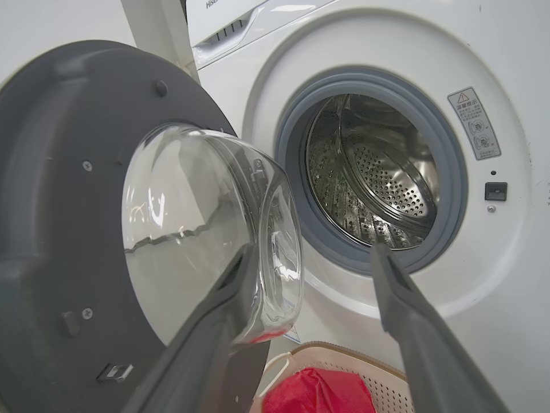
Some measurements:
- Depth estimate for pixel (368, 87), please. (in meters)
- Roughly 0.346 m from the viewpoint.
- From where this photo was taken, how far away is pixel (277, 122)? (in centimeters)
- The camera is 48.2 cm from pixel (277, 122).
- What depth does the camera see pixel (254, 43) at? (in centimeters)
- About 43.2 cm.
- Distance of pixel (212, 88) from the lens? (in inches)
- It's 21.2 in away.
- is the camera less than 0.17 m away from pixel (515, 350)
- No.
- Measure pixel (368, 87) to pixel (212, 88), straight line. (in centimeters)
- Roughly 31.1 cm.
